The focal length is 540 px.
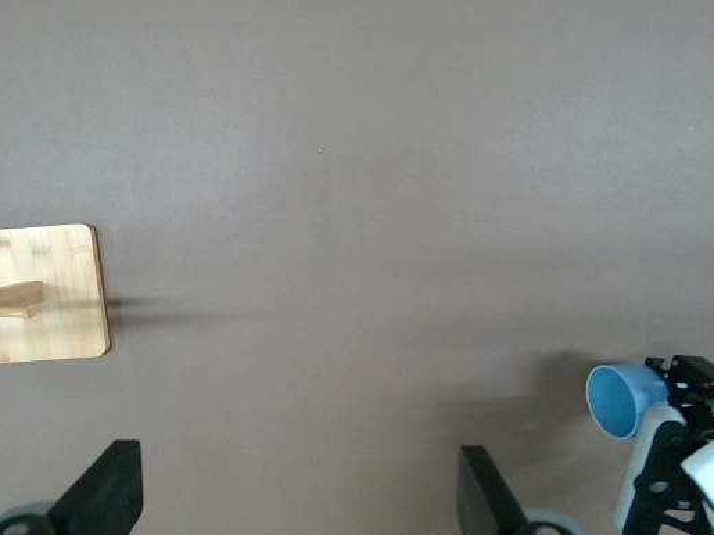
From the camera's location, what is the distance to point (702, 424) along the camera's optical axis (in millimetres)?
422

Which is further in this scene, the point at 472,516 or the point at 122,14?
the point at 122,14

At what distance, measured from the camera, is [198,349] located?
0.639 meters

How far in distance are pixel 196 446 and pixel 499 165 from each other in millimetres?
499

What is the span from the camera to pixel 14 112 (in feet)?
1.964

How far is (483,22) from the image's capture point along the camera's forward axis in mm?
613

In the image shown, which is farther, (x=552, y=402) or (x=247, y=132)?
(x=552, y=402)

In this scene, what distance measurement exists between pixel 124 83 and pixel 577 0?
52.3 cm

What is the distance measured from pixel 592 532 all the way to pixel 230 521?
1.507 ft

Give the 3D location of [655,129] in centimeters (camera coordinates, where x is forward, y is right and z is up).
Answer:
(63.6, 34.6, 16.0)

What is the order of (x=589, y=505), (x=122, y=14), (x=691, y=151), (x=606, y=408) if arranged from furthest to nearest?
(x=589, y=505) → (x=691, y=151) → (x=122, y=14) → (x=606, y=408)

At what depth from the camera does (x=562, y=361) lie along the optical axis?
0.662 meters

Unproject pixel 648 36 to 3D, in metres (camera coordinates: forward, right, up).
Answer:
(0.624, 0.331, 0.263)

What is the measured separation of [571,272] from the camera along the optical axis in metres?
0.650

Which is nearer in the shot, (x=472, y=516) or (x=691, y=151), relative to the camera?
(x=472, y=516)

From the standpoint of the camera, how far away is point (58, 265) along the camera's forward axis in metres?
0.611

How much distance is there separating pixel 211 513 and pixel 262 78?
53.3 centimetres

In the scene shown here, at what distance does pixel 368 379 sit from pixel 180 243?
27.6 centimetres

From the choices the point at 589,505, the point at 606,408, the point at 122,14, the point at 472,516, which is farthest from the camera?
the point at 589,505

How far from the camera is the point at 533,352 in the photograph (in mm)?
659

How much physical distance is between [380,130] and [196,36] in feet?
0.768

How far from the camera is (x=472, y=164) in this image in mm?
630

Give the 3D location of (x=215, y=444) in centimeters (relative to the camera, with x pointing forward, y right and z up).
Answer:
(65.3, -17.5, -21.8)
